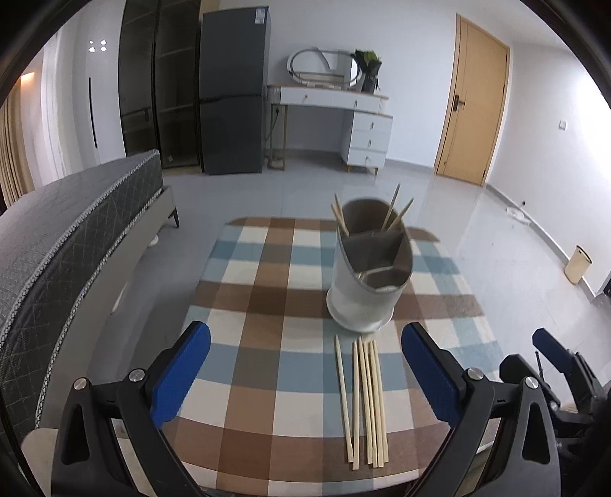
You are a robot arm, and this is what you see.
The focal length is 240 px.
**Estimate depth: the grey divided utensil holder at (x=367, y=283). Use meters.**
0.30 metres.

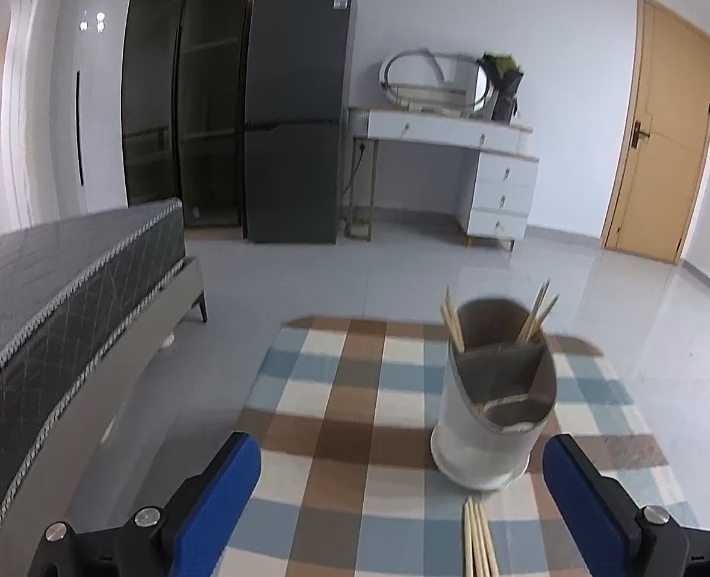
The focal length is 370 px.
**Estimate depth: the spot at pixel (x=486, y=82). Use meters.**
1.90 metres.

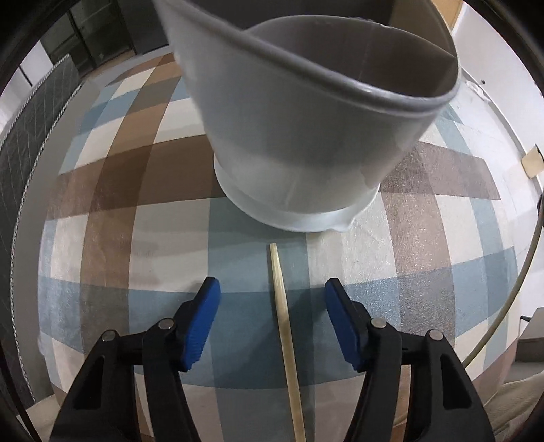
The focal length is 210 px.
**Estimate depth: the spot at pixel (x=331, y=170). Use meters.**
0.06 metres.

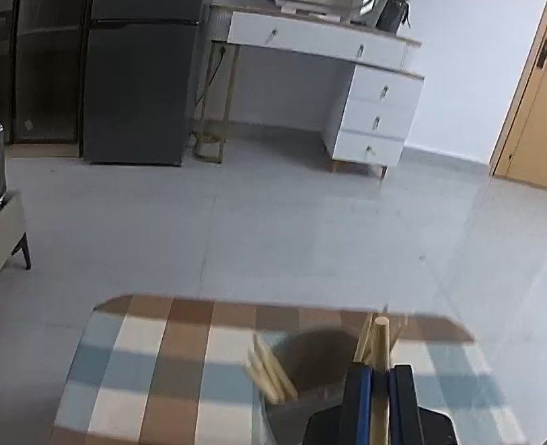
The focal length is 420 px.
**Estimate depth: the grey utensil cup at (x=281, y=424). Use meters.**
0.29 metres.

